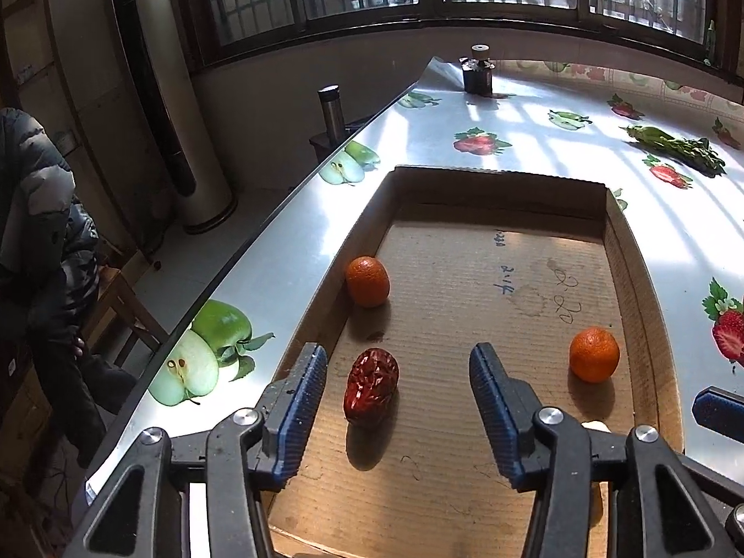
1. On which side should I place a label so it stays clear of the shallow cardboard tray near (617, 242), right or left?
Left.
2. Scanning the photo bottom row first and moving up, which gets encountered later, the red date or the dark jar?
The dark jar.
3. To bring the camera into contact with one of the dark jar or the red date, which needs less travel?
The red date.
4. Under the rule 'ignore the dark jar unless it is the nearer of it and the red date to the lens', is the dark jar ignored?
Yes.
